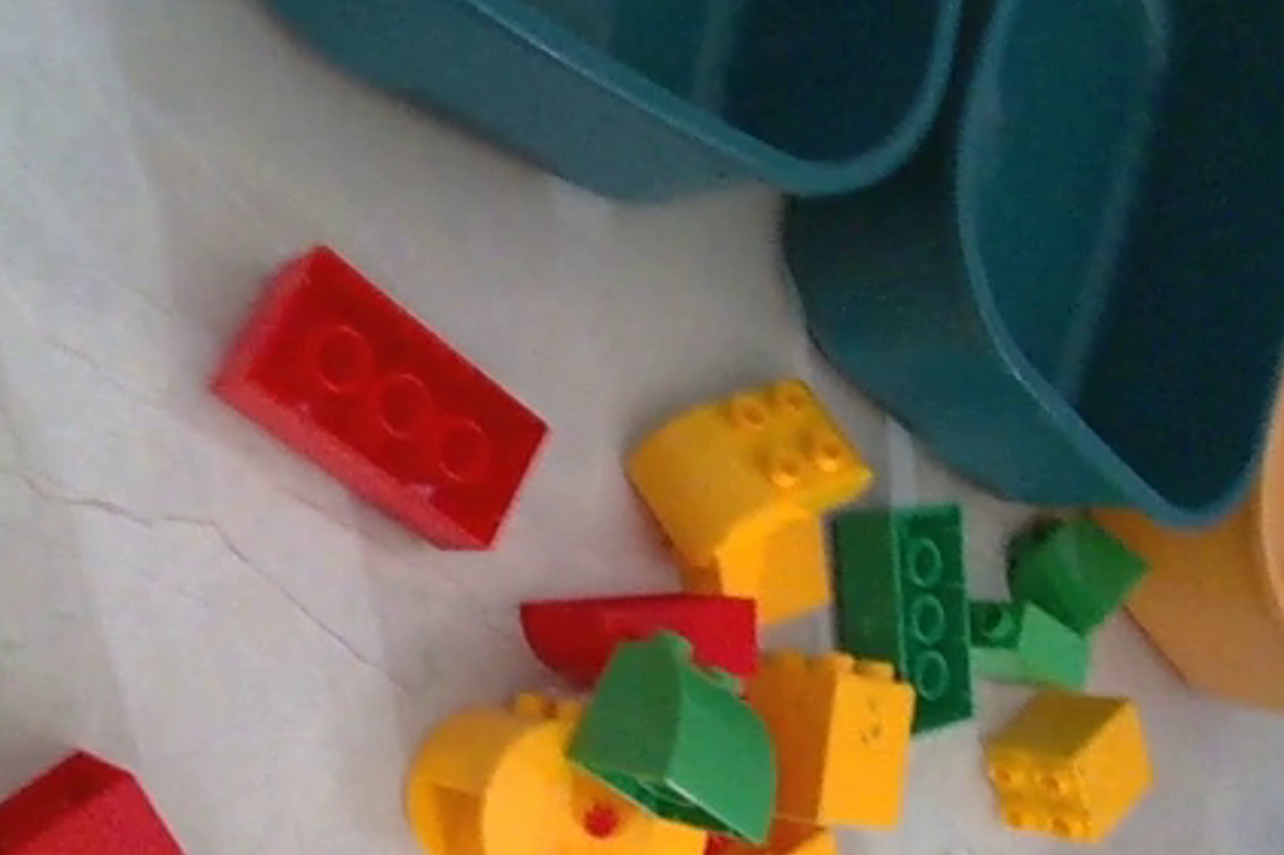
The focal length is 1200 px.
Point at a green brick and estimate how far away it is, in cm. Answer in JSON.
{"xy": [896, 558], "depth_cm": 32.5}
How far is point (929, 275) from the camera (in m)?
0.282
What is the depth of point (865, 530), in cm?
33.2
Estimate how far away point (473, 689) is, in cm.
27.7
